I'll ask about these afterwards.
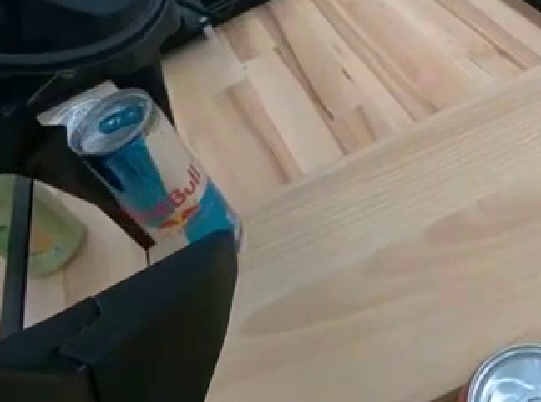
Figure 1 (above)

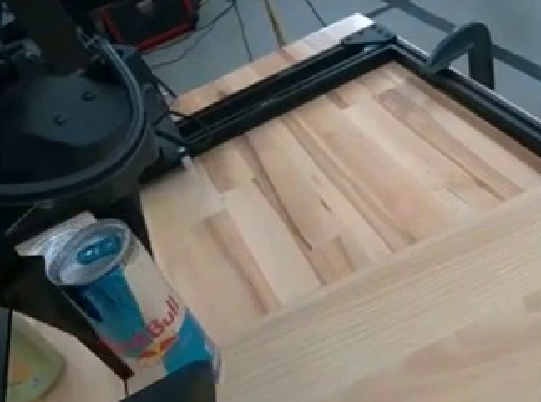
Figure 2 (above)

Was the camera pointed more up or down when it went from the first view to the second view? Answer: Up.
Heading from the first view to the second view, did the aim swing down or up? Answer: Up.
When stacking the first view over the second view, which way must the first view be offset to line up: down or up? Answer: Down.
